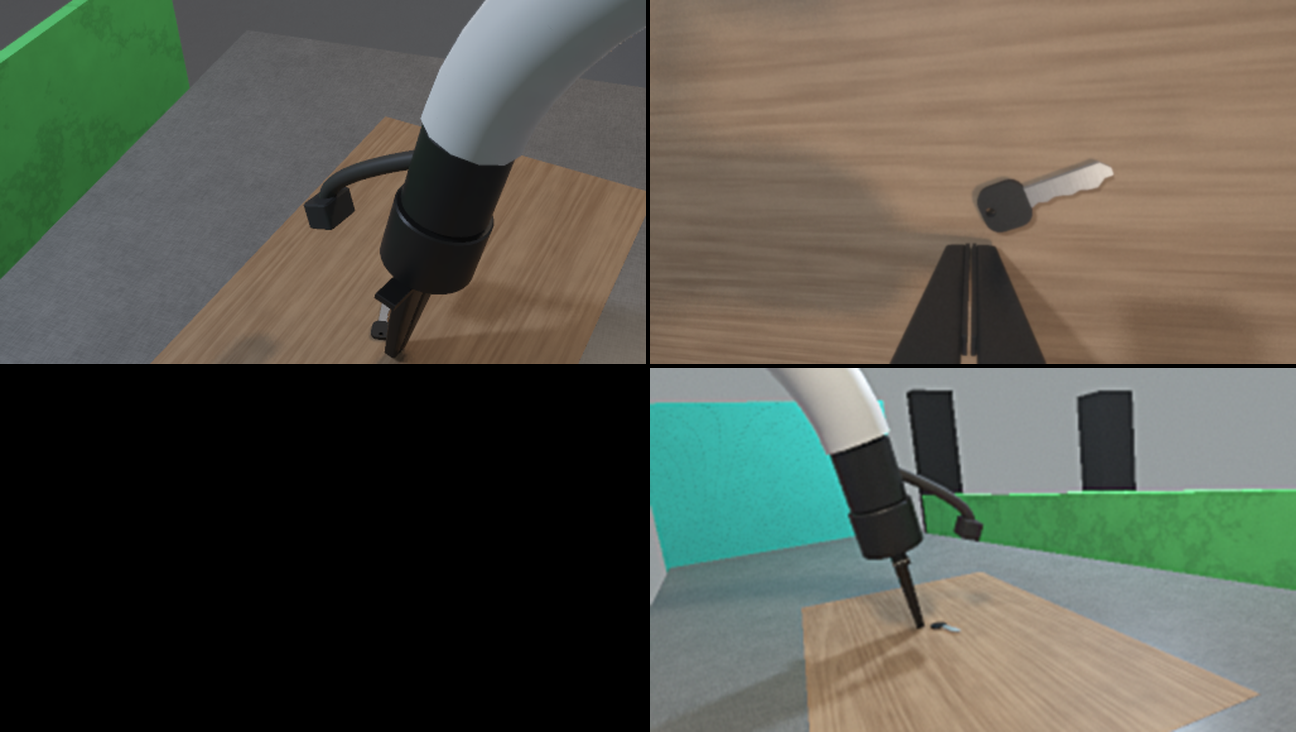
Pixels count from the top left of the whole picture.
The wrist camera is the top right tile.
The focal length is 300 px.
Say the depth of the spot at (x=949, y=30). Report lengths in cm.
I'd say 9.7 centimeters.

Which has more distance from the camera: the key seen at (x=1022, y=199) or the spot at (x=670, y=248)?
I think the spot at (x=670, y=248).

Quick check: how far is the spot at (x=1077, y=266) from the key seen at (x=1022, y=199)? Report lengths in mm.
Around 38 millimeters, point to point.

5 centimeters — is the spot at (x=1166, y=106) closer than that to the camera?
no

